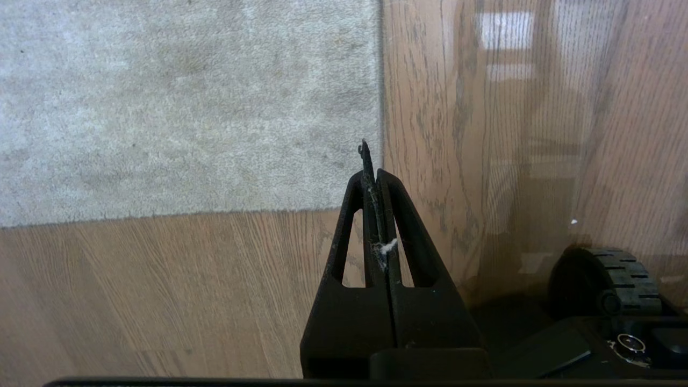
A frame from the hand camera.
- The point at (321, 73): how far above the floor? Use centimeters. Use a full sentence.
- Measured up from the floor, the point at (321, 73) is at 1.5 cm.
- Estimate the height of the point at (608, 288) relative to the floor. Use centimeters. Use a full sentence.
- Measured up from the floor, the point at (608, 288) is at 10.6 cm.
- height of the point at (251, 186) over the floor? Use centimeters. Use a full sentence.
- Relative to the floor, the height of the point at (251, 186) is 1.8 cm.
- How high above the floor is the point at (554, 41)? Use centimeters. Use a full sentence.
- Relative to the floor, the height of the point at (554, 41) is 0.0 cm.
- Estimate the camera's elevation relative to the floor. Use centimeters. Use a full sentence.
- The camera is 45.5 cm above the floor.
